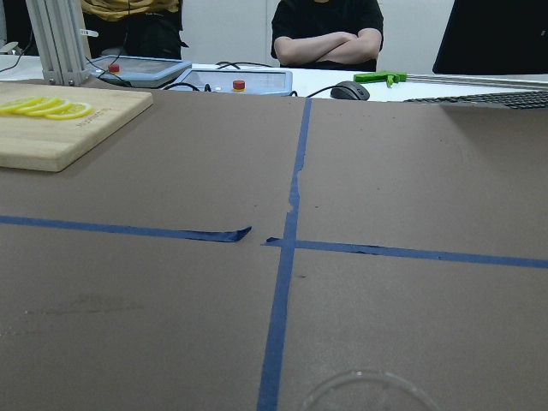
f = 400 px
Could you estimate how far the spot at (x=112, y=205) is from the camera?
I'd estimate 35.0 centimeters.
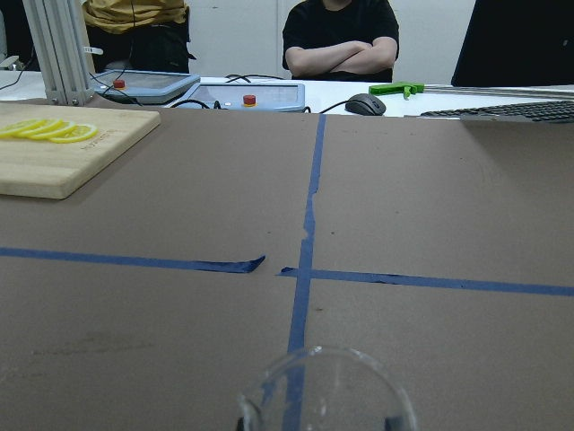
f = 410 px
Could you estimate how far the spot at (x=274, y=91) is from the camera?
I'd estimate 106.2 centimeters.
